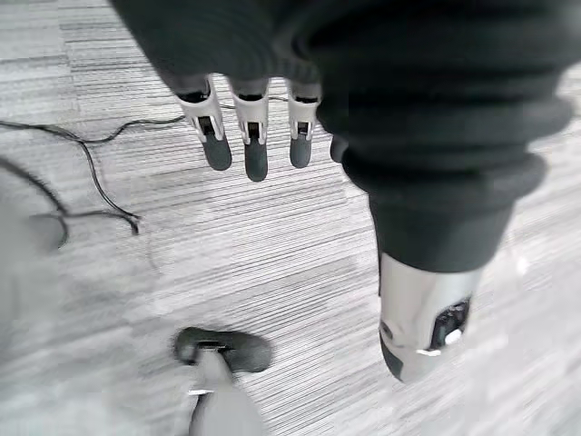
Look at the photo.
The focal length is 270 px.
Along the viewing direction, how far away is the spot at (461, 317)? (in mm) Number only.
87

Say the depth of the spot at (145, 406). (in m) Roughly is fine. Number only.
0.48

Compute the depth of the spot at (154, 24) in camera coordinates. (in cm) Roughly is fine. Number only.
6

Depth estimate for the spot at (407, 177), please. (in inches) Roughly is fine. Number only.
2

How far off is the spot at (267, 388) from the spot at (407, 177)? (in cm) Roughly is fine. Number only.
60

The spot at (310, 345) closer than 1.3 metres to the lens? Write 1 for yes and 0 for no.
1

